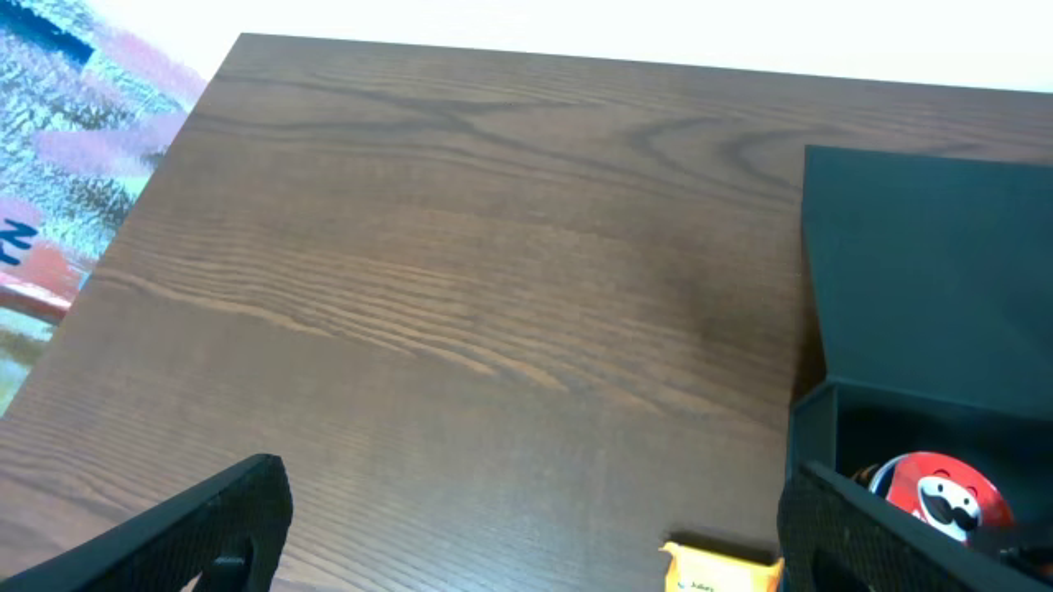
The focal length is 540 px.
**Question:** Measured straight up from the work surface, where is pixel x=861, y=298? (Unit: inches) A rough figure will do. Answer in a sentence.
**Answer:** It's 2 inches up.

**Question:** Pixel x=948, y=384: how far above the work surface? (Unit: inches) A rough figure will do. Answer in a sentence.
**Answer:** Its height is 3 inches.

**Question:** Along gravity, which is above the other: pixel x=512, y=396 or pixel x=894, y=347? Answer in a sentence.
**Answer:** Pixel x=894, y=347 is higher.

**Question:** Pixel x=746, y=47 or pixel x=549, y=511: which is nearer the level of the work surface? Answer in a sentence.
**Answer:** It's pixel x=549, y=511.

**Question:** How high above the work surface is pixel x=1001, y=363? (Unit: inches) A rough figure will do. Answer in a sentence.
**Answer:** Its height is 3 inches.

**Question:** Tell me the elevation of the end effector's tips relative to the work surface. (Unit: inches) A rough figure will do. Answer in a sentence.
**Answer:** The tips are 13 inches up.

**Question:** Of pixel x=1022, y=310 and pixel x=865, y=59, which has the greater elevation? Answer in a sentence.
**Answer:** Pixel x=1022, y=310 is higher.

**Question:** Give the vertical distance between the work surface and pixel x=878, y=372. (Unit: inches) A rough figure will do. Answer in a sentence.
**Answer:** Its height is 3 inches.

